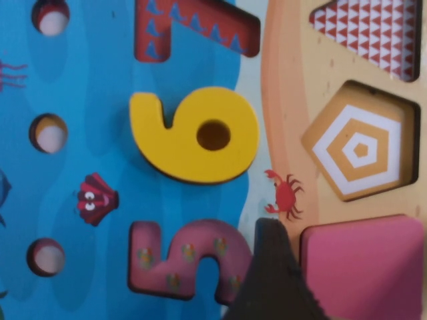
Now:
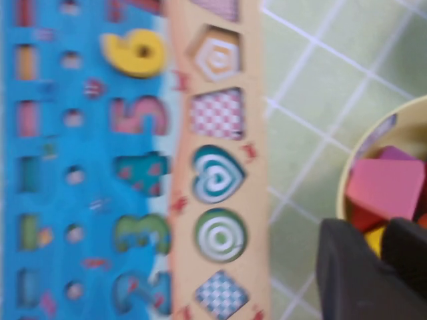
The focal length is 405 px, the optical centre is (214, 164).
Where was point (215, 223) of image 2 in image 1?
out of view
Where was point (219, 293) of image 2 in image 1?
out of view
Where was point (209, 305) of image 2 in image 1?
out of view
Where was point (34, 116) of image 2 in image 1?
out of view
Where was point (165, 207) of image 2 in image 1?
out of view
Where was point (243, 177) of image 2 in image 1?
out of view
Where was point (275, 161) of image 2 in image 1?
out of view
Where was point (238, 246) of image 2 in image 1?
out of view
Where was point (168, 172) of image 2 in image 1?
out of view
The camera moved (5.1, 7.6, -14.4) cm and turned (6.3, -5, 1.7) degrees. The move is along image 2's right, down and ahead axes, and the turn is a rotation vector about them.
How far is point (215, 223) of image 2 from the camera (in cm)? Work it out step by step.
In image 1: out of view, so can't triangulate
Depth ≈ 26.5 cm
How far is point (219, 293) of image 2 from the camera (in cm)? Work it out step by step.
In image 1: out of view, so can't triangulate
Depth ≈ 26.1 cm
